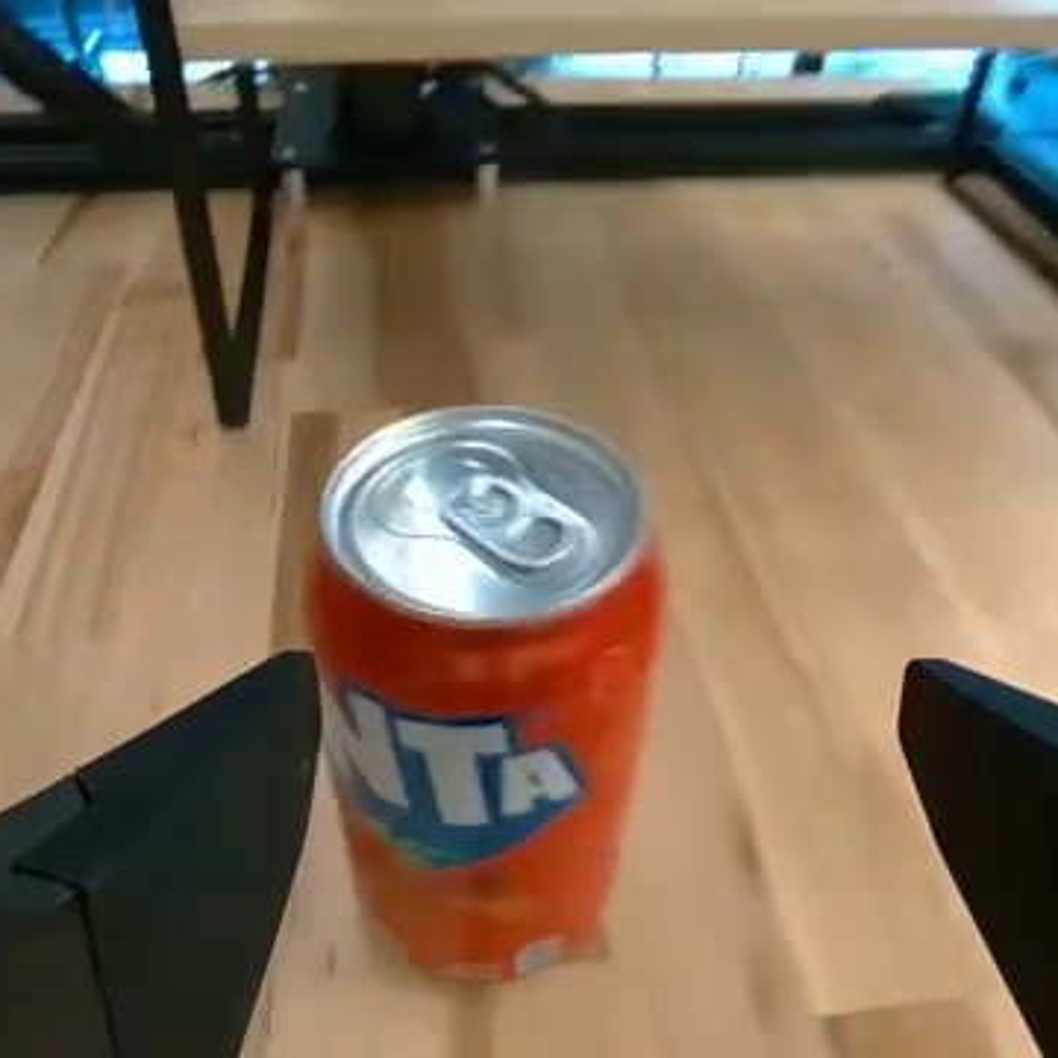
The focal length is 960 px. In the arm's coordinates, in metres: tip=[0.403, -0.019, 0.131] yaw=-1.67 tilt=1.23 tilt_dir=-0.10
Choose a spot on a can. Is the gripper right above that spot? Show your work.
Can: pixel (483, 598)
Where the gripper would land: below the picture
Error right in the picture ≈ -0.020 m
Error up in the picture ≈ 0.031 m
Picture right, in the arm's axes = (cos(yaw), sin(yaw)) = (cos(-1.67), sin(-1.67)) = (-0.099, -0.995)
Picture up, in the arm's axes = (-sin(yaw), cos(yaw)) = (0.995, -0.099)
Move = error right × picture right + error up × picture up = -0.020 × (-0.099, -0.995) + 0.031 × (0.995, -0.099) = (0.033, 0.017) m
Target = tip + move = (0.403, -0.019) + (0.033, 0.017) = (0.436, -0.002) m
Distance to move = √(0.033² + 0.017²) = 0.037 m
Lined up (within 0.02 m)? 0.037 ≥ 0.02, so no
